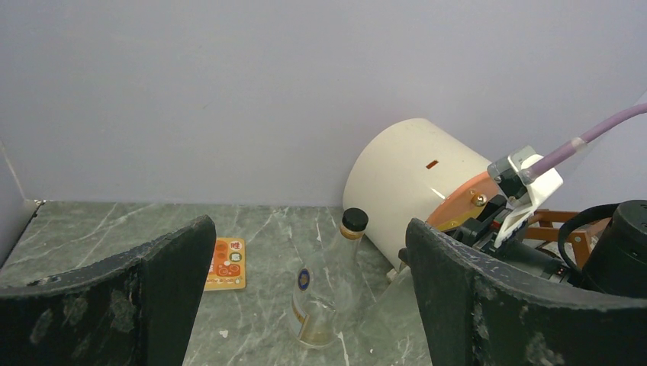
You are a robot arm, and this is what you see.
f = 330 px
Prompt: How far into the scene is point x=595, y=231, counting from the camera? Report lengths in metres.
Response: Approximately 0.49 m.

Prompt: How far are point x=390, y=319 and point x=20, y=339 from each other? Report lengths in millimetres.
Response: 571 mm

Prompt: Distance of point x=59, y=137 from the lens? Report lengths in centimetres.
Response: It's about 54 cm away.

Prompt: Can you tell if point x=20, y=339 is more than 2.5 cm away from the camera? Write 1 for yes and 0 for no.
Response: 1

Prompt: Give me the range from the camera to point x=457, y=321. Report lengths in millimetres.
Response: 97 mm or so.

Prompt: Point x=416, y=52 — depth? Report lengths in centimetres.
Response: Roughly 55 cm.

